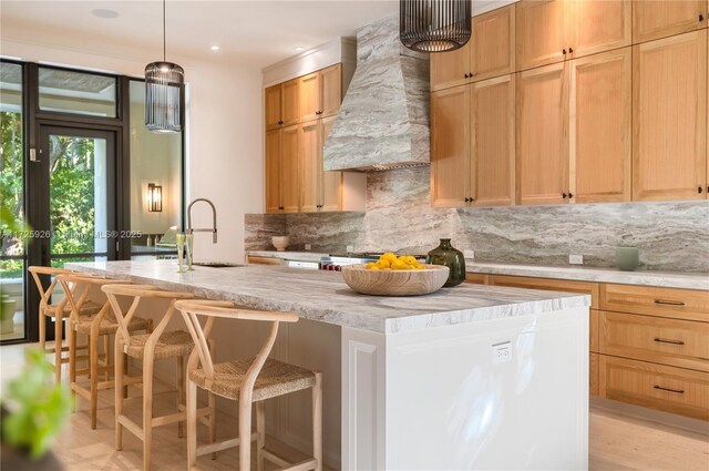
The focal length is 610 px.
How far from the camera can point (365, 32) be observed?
5.62m

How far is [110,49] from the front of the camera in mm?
6082

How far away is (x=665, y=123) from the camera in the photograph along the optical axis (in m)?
3.69

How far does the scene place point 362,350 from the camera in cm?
198

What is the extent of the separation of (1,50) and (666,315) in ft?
18.9

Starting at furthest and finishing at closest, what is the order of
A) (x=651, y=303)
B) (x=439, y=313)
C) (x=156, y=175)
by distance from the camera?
(x=156, y=175) > (x=651, y=303) > (x=439, y=313)

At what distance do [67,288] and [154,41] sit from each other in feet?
10.6

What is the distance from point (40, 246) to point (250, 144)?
2.48 meters

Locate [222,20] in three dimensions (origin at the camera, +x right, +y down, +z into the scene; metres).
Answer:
(-1.17, -1.90, 5.41)

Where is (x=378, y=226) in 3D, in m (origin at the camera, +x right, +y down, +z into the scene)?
(0.24, -0.09, 6.26)

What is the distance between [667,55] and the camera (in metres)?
3.67

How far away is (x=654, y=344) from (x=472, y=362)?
1.92m

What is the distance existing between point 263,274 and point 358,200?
2.84m

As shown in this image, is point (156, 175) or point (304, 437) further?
point (156, 175)

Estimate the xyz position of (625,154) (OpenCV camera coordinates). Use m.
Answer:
(1.72, -0.51, 3.89)

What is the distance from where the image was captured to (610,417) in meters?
3.65

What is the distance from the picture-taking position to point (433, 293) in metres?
2.54

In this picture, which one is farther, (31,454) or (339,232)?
(339,232)

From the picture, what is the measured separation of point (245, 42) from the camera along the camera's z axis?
6074mm

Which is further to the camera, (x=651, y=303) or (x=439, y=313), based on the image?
(x=651, y=303)

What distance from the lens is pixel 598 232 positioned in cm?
439

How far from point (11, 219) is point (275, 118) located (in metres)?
6.76

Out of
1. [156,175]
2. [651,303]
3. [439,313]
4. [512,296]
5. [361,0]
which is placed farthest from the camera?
[156,175]
